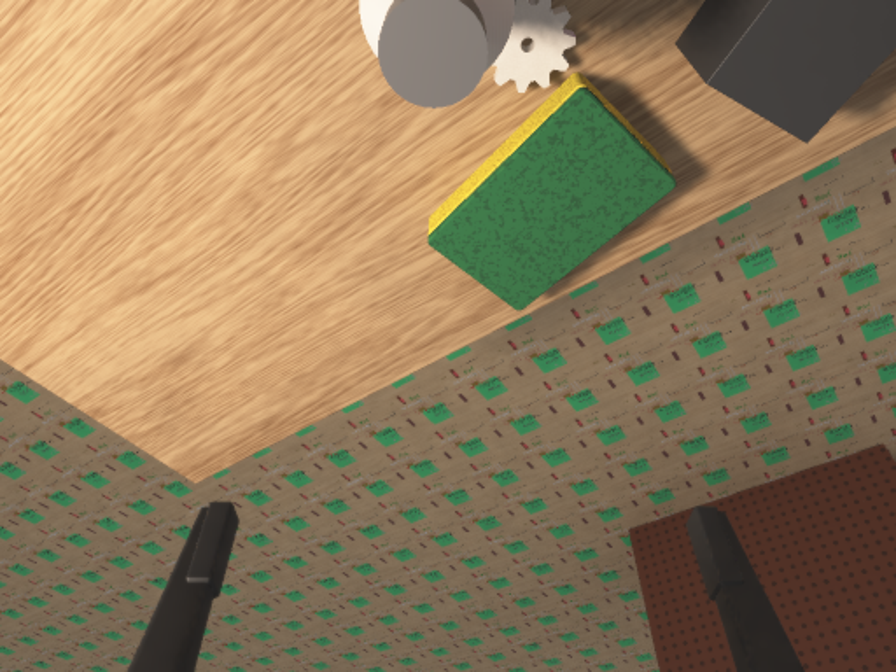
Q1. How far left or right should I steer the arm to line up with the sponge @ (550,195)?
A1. Should be 4.9 cm to the right.

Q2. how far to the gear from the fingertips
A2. The gap is 23.7 cm.

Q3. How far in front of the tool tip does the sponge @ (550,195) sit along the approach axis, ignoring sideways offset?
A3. Looks like 21.5 cm.

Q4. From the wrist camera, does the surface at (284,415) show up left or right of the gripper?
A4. Left, judging by the image.

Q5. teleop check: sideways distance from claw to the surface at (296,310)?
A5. From here, 9.9 cm to the left.

